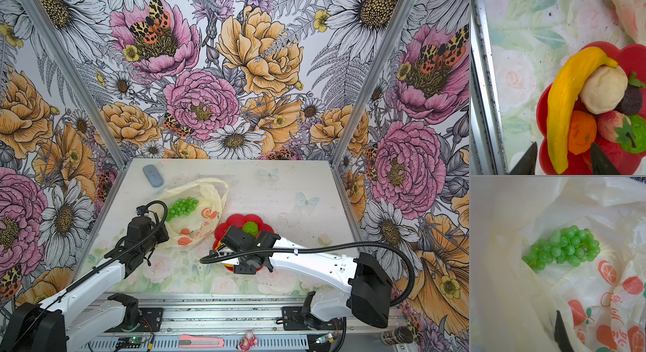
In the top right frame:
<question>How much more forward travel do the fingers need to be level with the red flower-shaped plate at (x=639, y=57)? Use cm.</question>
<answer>10.9</answer>
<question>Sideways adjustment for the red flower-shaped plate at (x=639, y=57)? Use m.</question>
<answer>0.128 to the right</answer>
